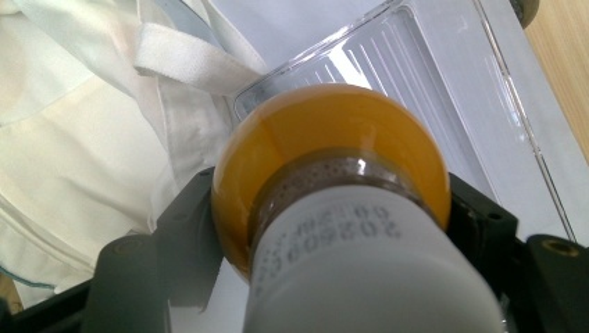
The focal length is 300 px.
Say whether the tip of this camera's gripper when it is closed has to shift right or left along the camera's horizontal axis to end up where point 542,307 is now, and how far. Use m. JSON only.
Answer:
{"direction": "right", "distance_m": 0.038}

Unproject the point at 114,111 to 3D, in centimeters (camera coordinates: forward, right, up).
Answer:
(26.6, -15.9, 4.8)

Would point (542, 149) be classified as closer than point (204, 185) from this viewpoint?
No

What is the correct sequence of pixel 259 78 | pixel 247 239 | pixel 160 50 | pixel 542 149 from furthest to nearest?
pixel 542 149 → pixel 259 78 → pixel 160 50 → pixel 247 239

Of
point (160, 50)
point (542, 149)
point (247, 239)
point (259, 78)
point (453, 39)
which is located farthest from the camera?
point (542, 149)

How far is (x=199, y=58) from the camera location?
0.499ft

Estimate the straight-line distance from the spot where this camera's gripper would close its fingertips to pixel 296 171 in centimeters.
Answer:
4.4

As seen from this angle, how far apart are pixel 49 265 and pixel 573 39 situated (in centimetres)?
46.9

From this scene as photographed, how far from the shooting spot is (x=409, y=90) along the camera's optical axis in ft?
0.849

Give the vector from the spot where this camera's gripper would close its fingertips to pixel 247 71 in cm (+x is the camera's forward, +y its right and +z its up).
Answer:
(6.3, -3.6, 6.2)

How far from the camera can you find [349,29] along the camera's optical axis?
0.813 ft

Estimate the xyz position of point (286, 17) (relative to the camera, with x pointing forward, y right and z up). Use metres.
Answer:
(0.248, -0.006, 0.123)

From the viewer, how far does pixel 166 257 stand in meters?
0.070

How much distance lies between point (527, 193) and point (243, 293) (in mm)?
295

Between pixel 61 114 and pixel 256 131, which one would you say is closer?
pixel 256 131

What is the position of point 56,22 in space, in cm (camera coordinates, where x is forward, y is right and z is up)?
(19.1, -15.1, 9.1)

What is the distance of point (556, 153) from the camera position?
0.883 feet

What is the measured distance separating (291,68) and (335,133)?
0.653 ft

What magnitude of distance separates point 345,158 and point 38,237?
26.7 centimetres

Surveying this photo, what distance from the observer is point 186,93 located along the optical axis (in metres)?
0.196

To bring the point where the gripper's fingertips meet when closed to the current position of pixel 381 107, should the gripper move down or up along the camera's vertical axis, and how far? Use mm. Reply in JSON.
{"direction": "up", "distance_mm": 22}

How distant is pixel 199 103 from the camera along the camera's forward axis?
205 mm

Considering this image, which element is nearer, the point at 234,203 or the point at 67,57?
the point at 234,203

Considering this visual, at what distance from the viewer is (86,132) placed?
0.887 ft

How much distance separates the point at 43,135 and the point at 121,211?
0.097 meters

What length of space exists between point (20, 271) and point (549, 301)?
29.0cm

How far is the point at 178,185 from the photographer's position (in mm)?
190
